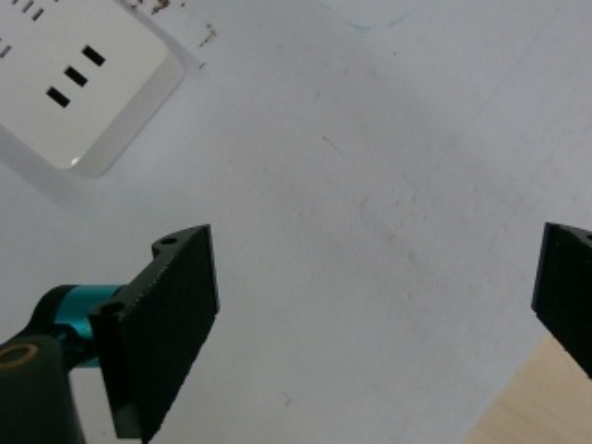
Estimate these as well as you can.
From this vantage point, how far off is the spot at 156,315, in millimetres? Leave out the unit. 76
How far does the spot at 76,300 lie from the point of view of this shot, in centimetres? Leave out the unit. 7.9
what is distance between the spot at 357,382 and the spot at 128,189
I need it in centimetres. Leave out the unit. 17.9
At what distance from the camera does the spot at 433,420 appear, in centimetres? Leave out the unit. 24.1
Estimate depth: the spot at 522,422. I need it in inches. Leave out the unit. 9.5
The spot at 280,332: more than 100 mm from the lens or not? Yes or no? yes
